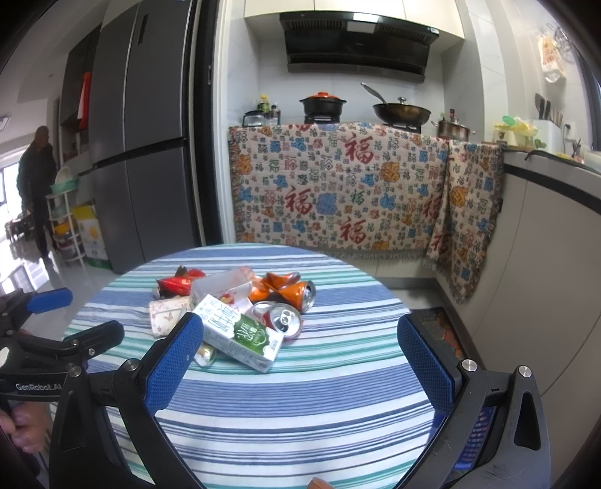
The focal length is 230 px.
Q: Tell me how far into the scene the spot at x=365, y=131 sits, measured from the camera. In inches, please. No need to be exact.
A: Roughly 33 in.
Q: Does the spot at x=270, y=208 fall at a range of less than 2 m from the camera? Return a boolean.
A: true
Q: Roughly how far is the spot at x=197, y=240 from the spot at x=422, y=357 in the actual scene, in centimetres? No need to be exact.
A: My estimate is 118 cm.
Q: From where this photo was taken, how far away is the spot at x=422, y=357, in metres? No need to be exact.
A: Estimated at 0.08 m.
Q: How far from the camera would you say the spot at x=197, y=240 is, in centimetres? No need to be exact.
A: Depth: 111 cm.
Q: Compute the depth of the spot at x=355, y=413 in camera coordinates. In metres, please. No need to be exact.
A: 0.22 m, roughly.
